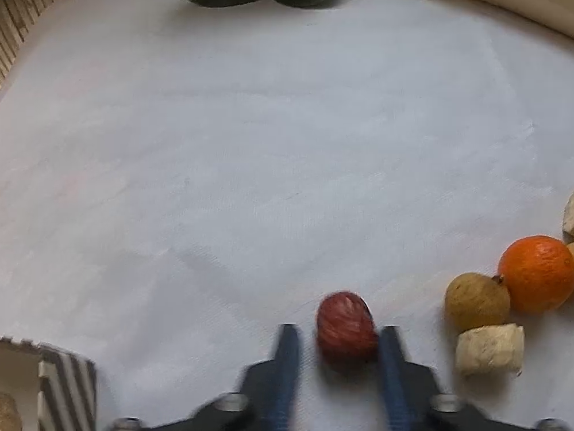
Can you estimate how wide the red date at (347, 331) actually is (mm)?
20 mm.

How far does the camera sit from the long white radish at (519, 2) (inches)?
8.9 in.

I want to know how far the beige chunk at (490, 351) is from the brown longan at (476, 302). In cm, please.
1.8 cm.

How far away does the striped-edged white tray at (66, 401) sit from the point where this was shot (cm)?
8.9 cm.

